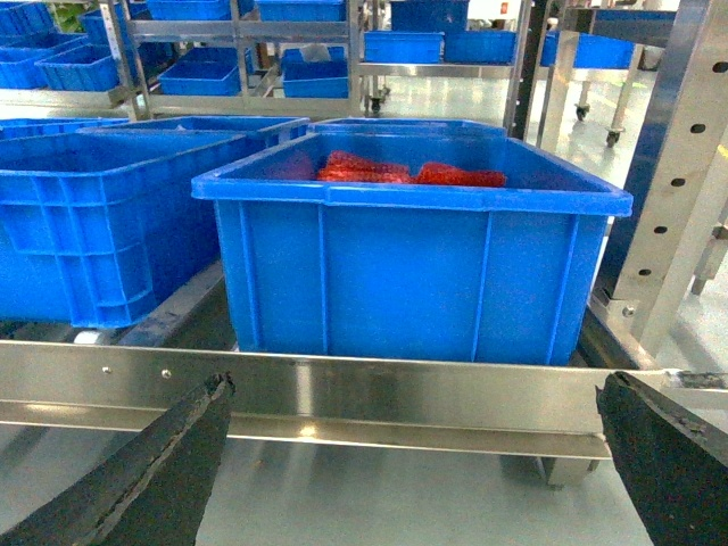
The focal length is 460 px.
Distance from the fingertips to the crate located at (410, 251): twenty-eight centimetres.
